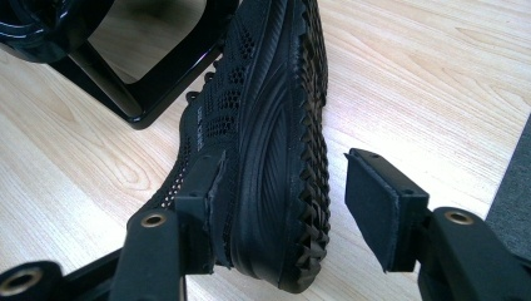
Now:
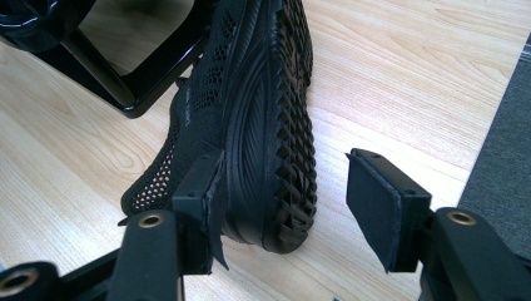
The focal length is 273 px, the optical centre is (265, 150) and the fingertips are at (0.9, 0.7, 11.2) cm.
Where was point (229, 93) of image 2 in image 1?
[247, 122]
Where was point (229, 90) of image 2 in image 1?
[247, 119]
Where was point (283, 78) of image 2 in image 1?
[306, 110]
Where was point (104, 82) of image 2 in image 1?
[111, 94]
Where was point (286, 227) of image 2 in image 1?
[304, 270]
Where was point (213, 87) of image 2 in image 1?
[229, 112]
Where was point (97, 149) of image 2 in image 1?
[100, 161]
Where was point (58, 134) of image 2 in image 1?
[60, 143]
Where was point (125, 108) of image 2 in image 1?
[132, 119]
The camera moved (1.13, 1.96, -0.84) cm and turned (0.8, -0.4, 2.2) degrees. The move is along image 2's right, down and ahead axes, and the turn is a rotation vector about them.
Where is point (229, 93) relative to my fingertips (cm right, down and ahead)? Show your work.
Same point in image 1: (247, 122)
Lens distortion: small
With the camera's turn undone = (247, 122) rotated by (-0.8, 0.4, -2.2) degrees = (248, 127)
Disparity in y = 127 - 93 = 34 px
Pixels from centre = 127 - 150 = -23 px
Depth = (focal length * move down - pixels from centre * move ahead) / disparity = (273 * 1.96 - (-23) * (-0.84)) / 34 = (535.08 - 19.32) / 34 = 515.76 / 34 = 15.2 cm
Right of the camera = (x - centre x) * depth / focal length = (229 - 265) * 15.2 / 273 = -2.0 cm
Down from the camera = (y - centre y) * depth / focal length = (93 - 150) * 15.2 / 273 = -3.2 cm
Offset = (right, down, depth) - fingertips = (-2.0, -3.2, 15.2) - (0.9, 0.7, 11.2) = (-2.9, -3.9, 4.0) cm
Between the fingers? no
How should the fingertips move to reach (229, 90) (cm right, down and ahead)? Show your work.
Same point in image 1: (247, 119)
Lens distortion: small
With the camera's turn undone = (247, 119) rotated by (-0.8, 0.4, -2.2) degrees = (248, 124)
Disparity in y = 124 - 90 = 34 px
Pixels from centre = 124 - 150 = -26 px
Depth = (focal length * move down - pixels from centre * move ahead) / disparity = (273 * 1.96 - (-26) * (-0.84)) / 34 = (535.08 - 21.84) / 34 = 513.24 / 34 = 15.1 cm
Right of the camera = (x - centre x) * depth / focal length = (229 - 265) * 15.1 / 273 = -2.0 cm
Down from the camera = (y - centre y) * depth / focal length = (90 - 150) * 15.1 / 273 = -3.3 cm
Offset = (right, down, depth) - fingertips = (-2.0, -3.3, 15.1) - (0.9, 0.7, 11.2) = (-2.9, -4.0, 3.9) cm
Between the fingers? no
